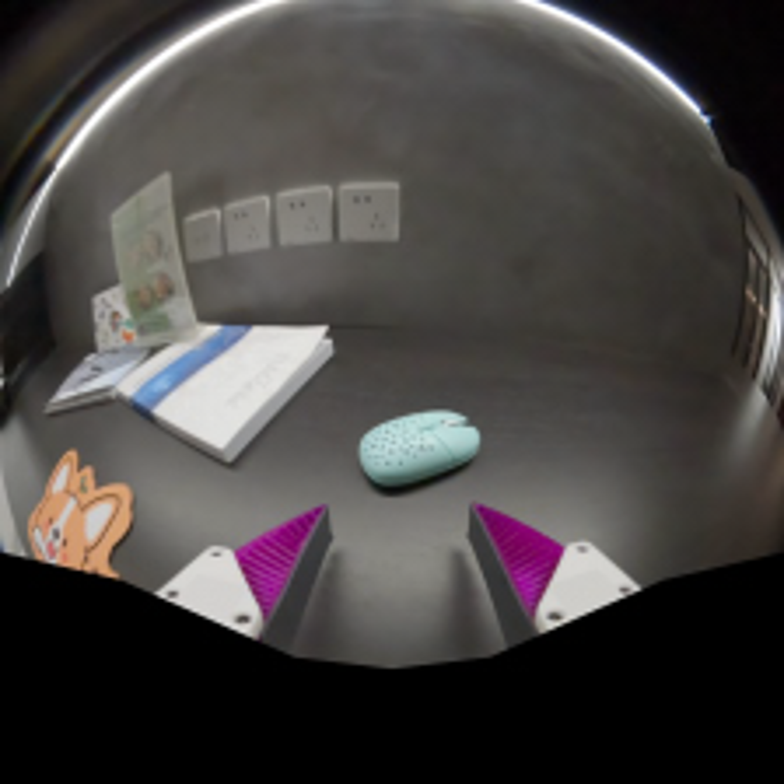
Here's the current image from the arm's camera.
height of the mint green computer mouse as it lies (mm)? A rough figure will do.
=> I'd say 33 mm.
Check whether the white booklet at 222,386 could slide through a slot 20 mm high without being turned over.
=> No
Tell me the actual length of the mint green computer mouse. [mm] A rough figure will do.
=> I'd put the mint green computer mouse at 100 mm.
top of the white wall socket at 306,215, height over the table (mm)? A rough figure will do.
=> Its top is 223 mm up.
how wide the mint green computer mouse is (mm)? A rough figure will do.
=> Around 54 mm, I'd say.
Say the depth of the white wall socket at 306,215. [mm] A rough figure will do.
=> Depth: 395 mm.
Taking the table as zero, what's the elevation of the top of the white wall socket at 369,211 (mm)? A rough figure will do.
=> Its top is 229 mm up.
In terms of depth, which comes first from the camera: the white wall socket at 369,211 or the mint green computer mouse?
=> The mint green computer mouse.
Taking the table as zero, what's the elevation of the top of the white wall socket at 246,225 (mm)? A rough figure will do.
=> It reaches 227 mm.
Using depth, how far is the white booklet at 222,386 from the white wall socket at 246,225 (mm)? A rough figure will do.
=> 282 mm
